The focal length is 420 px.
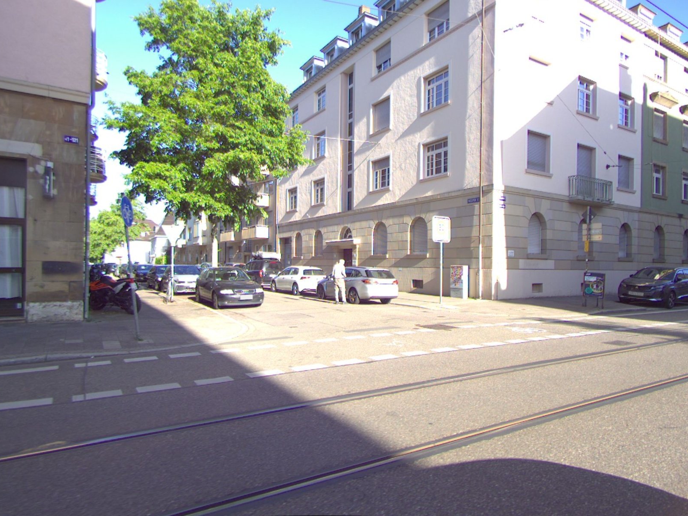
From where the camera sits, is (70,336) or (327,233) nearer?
(70,336)

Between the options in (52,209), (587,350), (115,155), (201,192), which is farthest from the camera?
(115,155)

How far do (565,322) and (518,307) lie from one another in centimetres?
344

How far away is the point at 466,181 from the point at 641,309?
8070 millimetres

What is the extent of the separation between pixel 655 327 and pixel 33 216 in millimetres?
14877

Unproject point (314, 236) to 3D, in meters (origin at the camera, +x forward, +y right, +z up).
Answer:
(31.30, -2.21, 1.55)

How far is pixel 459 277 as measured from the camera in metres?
19.0

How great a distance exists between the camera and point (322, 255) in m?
29.8

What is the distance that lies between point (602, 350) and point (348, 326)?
4.99 meters

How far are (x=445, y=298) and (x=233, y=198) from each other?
10107 mm

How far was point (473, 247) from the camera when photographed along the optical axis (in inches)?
742

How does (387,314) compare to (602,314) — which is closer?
(387,314)

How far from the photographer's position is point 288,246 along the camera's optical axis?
1408 inches

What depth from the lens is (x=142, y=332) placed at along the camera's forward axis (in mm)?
8527

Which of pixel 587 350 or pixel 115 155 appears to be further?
pixel 115 155

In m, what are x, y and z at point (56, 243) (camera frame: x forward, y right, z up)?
(9.64, -6.80, 0.32)

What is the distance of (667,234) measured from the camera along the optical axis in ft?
89.6

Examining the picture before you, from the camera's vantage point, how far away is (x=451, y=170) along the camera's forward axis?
19950 mm

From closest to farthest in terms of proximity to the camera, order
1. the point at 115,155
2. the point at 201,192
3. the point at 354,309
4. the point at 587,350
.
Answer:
1. the point at 587,350
2. the point at 354,309
3. the point at 201,192
4. the point at 115,155

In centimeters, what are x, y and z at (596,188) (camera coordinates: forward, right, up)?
(2277, 1311, 345)

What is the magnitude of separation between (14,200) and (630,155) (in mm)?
28533

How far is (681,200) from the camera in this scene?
93.3 ft

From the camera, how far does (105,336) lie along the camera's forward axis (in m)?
7.94
